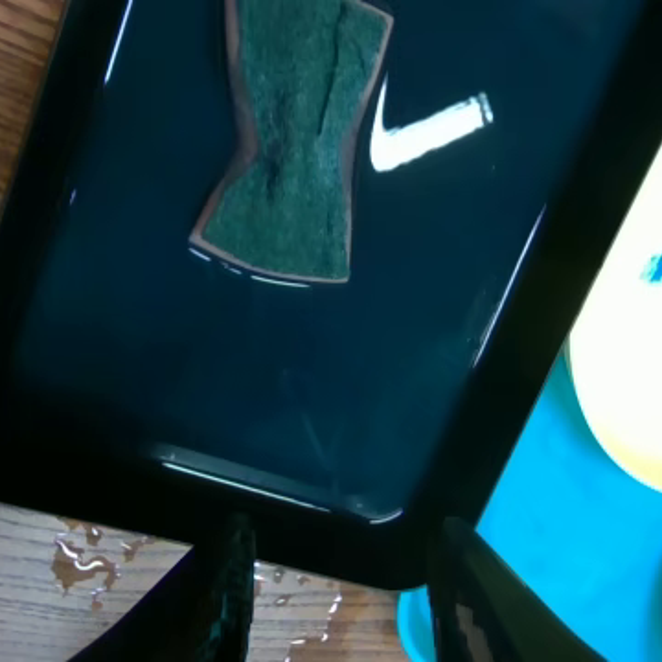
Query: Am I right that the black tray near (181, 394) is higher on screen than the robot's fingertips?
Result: yes
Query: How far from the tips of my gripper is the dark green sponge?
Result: ~150 mm
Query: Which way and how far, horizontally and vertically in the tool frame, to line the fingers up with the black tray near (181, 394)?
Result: 63 mm left, 50 mm down
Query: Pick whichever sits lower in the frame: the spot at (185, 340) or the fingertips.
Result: the fingertips
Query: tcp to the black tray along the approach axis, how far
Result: ~125 mm
